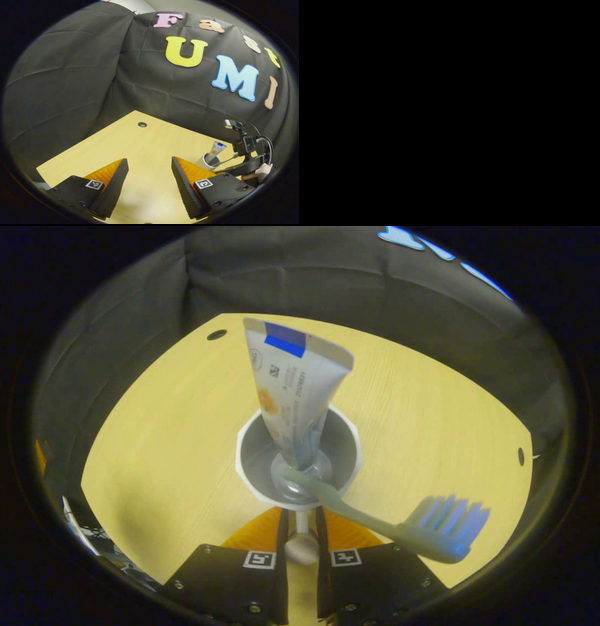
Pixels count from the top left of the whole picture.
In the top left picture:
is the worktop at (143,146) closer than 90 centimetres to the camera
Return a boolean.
True

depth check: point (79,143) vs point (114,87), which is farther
Point (114,87)

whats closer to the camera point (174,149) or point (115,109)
Point (174,149)

